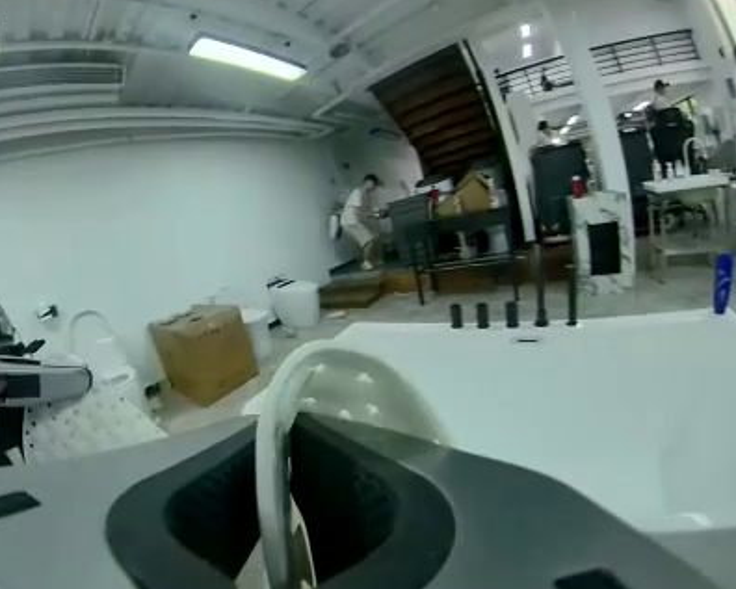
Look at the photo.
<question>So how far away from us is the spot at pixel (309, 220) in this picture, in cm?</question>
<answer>419 cm</answer>
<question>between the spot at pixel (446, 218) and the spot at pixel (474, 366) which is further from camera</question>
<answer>the spot at pixel (446, 218)</answer>
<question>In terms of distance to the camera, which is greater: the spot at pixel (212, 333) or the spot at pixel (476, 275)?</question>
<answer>the spot at pixel (476, 275)</answer>
